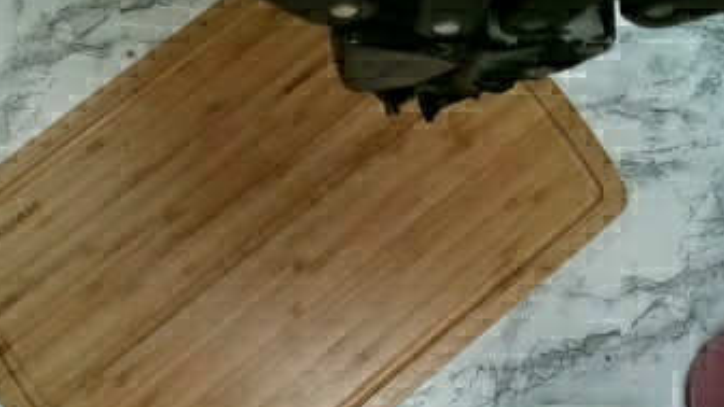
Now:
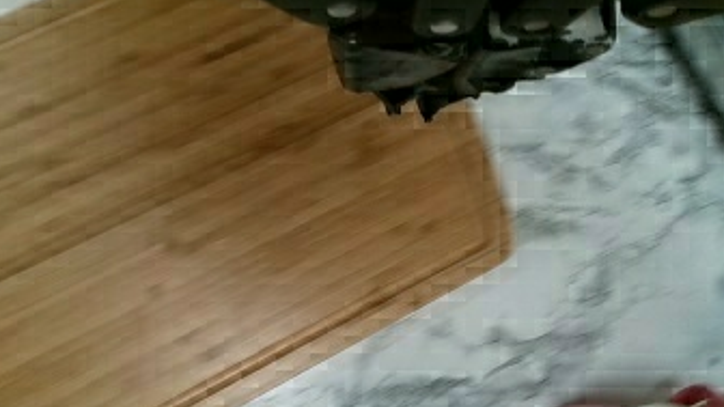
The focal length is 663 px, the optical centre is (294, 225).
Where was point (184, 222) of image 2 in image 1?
[307, 241]
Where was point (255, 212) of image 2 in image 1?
[370, 216]
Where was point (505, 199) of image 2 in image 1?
[607, 151]
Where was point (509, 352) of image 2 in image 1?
[649, 296]
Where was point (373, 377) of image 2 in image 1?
[523, 348]
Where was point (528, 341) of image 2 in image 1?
[665, 282]
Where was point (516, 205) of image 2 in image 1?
[618, 155]
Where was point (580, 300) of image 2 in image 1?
[705, 232]
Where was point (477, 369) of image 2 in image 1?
[622, 319]
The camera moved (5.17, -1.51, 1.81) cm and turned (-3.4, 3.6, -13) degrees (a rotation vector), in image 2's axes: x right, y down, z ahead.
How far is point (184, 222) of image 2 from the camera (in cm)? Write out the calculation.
Same point in image 1: (307, 241)
Lens distortion: small
Without the rotation = (307, 241) rotated by (3.4, -3.6, 13) degrees = (266, 200)
Parallax in x = 266 - 184 = 82 px
Pixels from centre = 266 - 294 = -28 px
Depth = (focal length × move right - pixels from centre × move ahead) / parallax = (663 × 5.17 - (-28) × 1.81) / 82 = (3427.71 - (-50.68)) / 82 = 3478.39 / 82 = 42.4 cm
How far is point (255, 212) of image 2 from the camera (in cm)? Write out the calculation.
Same point in image 1: (370, 216)
Lens distortion: small
Without the rotation = (370, 216) rotated by (3.4, -3.6, 13) degrees = (333, 190)
Parallax in x = 333 - 255 = 78 px
Pixels from centre = 333 - 294 = 39 px
Depth = (focal length × move right - pixels from centre × move ahead) / parallax = (663 × 5.17 - 39 × 1.81) / 78 = (3427.71 - 70.59) / 78 = 3357.12 / 78 = 43.0 cm
